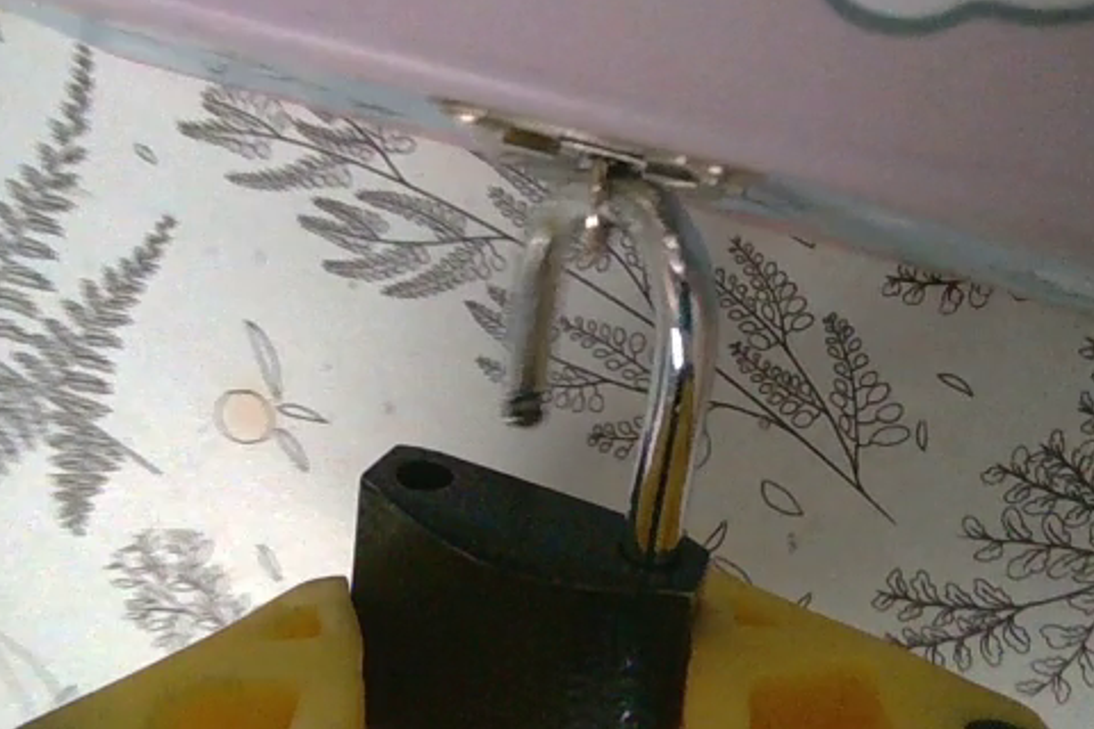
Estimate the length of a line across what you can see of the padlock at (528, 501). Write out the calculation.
Real size ≈ 3.0 cm
Endpoints: (360, 487), (682, 514)
Size in the image = √((682 − 360)² + (514 − 487)²) = 323 px
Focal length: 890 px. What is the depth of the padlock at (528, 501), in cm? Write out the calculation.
Depth = focal length × real size / size in the image = 890 × 3.0 / 323 = 8.3 cm
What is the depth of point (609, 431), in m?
0.122
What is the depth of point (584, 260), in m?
0.121
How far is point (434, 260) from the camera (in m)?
0.124
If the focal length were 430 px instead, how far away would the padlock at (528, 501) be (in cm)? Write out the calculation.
Depth = focal length × real size / size in the image = 430 × 3.0 / 323 = 4.0 cm
